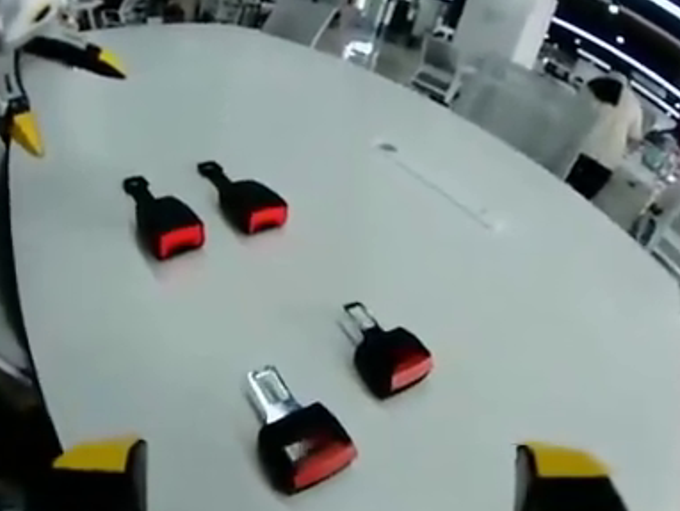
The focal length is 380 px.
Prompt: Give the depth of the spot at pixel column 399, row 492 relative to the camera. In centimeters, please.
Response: 21.2 centimetres or so.

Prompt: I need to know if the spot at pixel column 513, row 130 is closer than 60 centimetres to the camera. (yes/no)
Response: No

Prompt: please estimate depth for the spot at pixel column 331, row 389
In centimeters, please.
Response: I'd say 26.4 centimetres.

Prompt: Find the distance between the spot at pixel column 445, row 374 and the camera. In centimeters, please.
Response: Estimated at 30.4 centimetres.

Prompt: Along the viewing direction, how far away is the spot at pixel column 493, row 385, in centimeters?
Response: That's 30.7 centimetres.

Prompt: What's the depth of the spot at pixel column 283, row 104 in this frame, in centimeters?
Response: It's 72.7 centimetres away.

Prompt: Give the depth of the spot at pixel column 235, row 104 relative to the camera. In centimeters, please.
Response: 66.7 centimetres or so.

